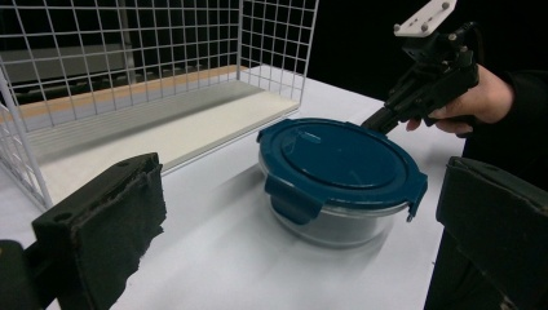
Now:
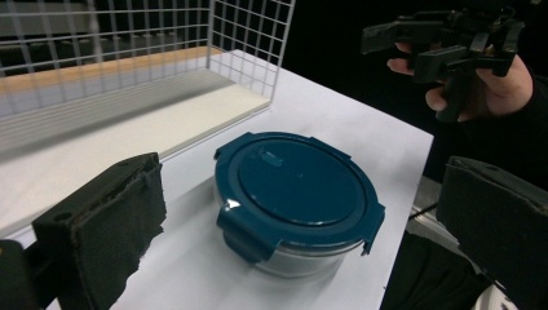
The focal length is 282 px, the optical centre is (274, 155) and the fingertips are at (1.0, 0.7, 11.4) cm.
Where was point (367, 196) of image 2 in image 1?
[408, 167]
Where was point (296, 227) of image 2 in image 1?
[340, 189]
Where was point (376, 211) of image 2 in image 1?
[418, 178]
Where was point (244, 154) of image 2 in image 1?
[285, 135]
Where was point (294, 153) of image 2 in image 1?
[331, 133]
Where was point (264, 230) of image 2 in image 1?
[310, 190]
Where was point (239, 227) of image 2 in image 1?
[287, 190]
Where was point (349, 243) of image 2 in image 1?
[394, 203]
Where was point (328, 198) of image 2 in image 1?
[369, 167]
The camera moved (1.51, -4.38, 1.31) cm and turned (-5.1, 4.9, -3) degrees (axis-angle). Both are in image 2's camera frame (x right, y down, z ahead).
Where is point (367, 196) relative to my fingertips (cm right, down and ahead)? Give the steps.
Match in image 1: (408, 167)
Lens distortion: small
Without the rotation = (408, 167) rotated by (5.1, -4.9, 3) degrees = (379, 148)
Parallax in y = 148 - 196 = -48 px
Pixels from centre = 148 - 155 = -7 px
Depth = (focal length * move down - pixels from centre * move ahead) / parallax = (282 * (-4.38) - (-7) * 1.31) / (-48) = (-1235.16 - (-9.17)) / (-48) = -1225.99 / (-48) = 25.5 cm
Right of the camera = (x - centre x) * depth / focal length = (367 - 274) * 25.5 / 282 = 8.4 cm
Down from the camera = (y - centre y) * depth / focal length = (196 - 155) * 25.5 / 282 = 3.7 cm
From the fingertips = (right, down, depth) - fingertips = (8.4, 3.7, 25.5) - (1.0, 0.7, 11.4) = (7.4, 3.0, 14.1) cm
Between the fingers? no
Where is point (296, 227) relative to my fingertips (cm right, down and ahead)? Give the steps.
Match in image 1: (340, 189)
Lens distortion: small
Without the rotation = (340, 189) rotated by (5.1, -4.9, 3) degrees = (313, 166)
Parallax in y = 166 - 227 = -61 px
Pixels from centre = 166 - 155 = 11 px
Depth = (focal length * move down - pixels from centre * move ahead) / parallax = (282 * (-4.38) - 11 * 1.31) / (-61) = (-1235.16 - 14.41) / (-61) = -1249.57 / (-61) = 20.5 cm
Right of the camera = (x - centre x) * depth / focal length = (296 - 274) * 20.5 / 282 = 1.6 cm
Down from the camera = (y - centre y) * depth / focal length = (227 - 155) * 20.5 / 282 = 5.2 cm
From the fingertips = (right, down, depth) - fingertips = (1.6, 5.2, 20.5) - (1.0, 0.7, 11.4) = (0.6, 4.5, 9.1) cm
Between the fingers? no
